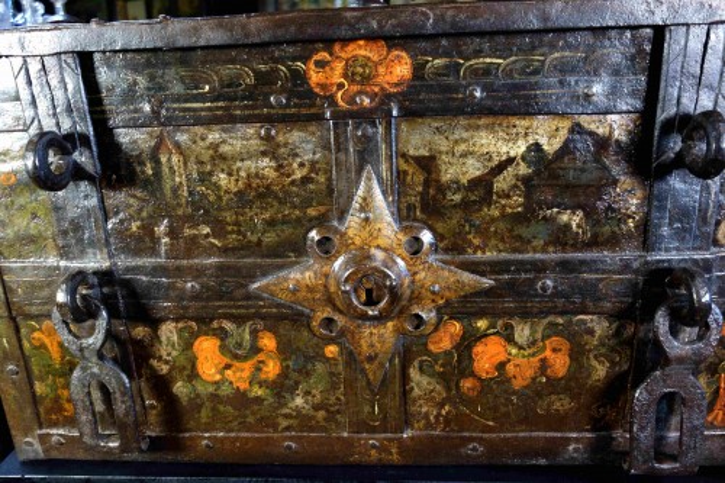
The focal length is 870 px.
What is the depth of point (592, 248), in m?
0.78
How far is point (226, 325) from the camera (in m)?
0.82
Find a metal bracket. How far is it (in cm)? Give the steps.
Location: (94, 364)
Edges: (70, 274), (118, 450)
Size in the image = sqrt((118 - 70)^2 + (450 - 274)^2) = 182 px
Actual size ≈ 16.9 cm
Depth = focal length * actual size / size in the image = 870 * 16.9 / 182 = 80.8 cm
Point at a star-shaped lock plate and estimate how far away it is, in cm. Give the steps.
Location: (371, 280)
Edges: (255, 283), (490, 283)
Size in the image = 490 - 255 = 235 px
Actual size ≈ 21.4 cm
Depth = focal length * actual size / size in the image = 870 * 21.4 / 235 = 79.2 cm
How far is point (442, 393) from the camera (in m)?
0.83
